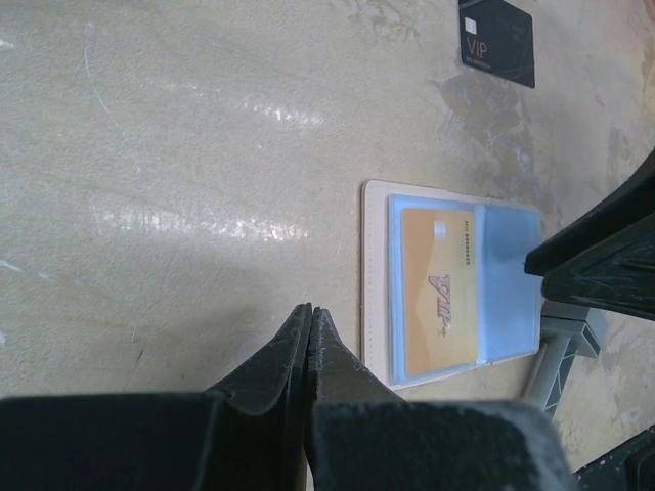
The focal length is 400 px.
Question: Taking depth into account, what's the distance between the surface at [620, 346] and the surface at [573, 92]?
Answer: About 23.4 cm.

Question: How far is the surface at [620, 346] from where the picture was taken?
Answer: About 36.7 cm.

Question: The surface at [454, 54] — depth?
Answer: About 23.7 cm.

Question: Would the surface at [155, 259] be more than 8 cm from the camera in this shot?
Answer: Yes.

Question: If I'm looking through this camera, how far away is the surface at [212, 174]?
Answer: About 15.3 cm.

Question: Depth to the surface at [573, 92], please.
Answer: About 32.2 cm.

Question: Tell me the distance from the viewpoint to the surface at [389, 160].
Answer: About 20.5 cm.

